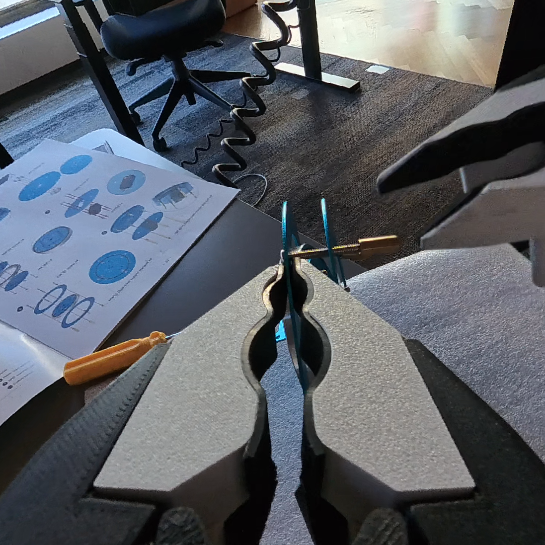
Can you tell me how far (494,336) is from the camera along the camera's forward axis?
0.760 ft

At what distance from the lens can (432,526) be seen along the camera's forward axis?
0.182 ft

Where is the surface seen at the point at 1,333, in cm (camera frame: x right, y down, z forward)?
(-20.8, 5.0, 31.9)

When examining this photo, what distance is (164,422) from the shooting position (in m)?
0.07

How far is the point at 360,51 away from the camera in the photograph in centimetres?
233.4

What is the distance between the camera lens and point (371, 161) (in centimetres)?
160.4

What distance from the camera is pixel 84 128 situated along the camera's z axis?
2.33 m

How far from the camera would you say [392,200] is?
1.42m

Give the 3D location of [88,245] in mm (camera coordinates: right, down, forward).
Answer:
(-165, -22, 376)

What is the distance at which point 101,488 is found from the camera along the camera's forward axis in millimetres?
64

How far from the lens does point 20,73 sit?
2763 millimetres

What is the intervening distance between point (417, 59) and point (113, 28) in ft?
4.76

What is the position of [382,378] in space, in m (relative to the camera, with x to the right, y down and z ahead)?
(0.024, 0.023, 0.083)
